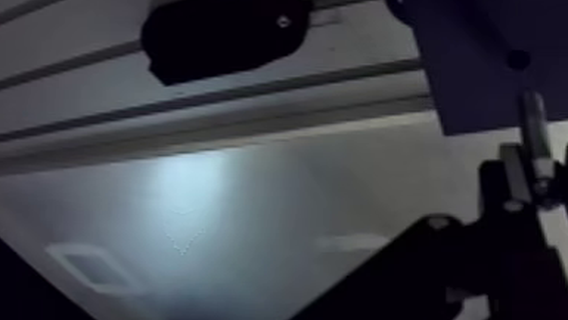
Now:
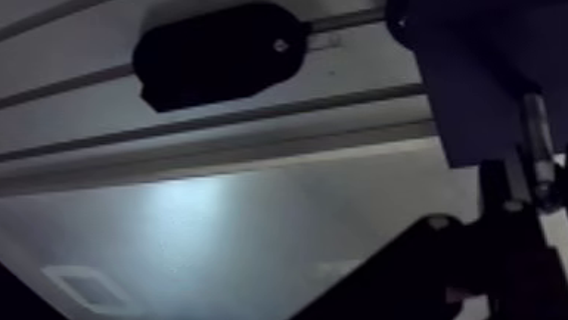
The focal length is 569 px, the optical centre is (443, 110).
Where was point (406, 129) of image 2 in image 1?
[404, 103]
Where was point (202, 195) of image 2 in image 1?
[208, 169]
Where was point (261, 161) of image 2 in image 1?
[264, 135]
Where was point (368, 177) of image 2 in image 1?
[366, 151]
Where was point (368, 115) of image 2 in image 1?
[366, 90]
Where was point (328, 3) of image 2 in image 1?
out of view
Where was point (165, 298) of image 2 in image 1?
[168, 276]
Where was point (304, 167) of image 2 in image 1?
[305, 141]
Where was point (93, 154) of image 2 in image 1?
[100, 130]
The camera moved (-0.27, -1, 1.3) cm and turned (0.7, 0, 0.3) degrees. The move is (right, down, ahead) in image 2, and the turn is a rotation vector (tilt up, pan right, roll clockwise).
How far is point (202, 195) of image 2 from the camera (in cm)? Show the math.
Same point in image 1: (208, 169)
Lens distortion: too large to triangulate
Estimated depth ~ 35.4 cm
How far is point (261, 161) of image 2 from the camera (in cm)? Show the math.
Same point in image 1: (264, 135)
Lens distortion: too large to triangulate
Estimated depth ~ 33.1 cm
